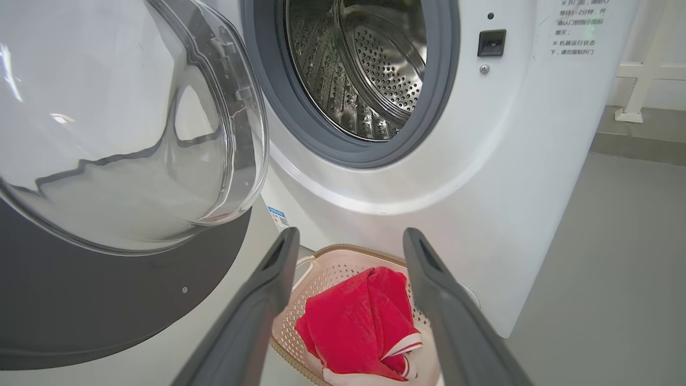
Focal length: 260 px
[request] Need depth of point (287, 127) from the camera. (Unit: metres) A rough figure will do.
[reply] 0.52 metres
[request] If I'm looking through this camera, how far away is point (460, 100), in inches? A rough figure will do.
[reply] 12 inches
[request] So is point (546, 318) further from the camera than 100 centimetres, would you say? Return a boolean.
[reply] false
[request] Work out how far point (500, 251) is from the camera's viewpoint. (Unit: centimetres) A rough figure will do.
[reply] 37 centimetres
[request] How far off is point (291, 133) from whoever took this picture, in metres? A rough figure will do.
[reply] 0.52 metres
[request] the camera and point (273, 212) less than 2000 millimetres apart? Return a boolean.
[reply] true
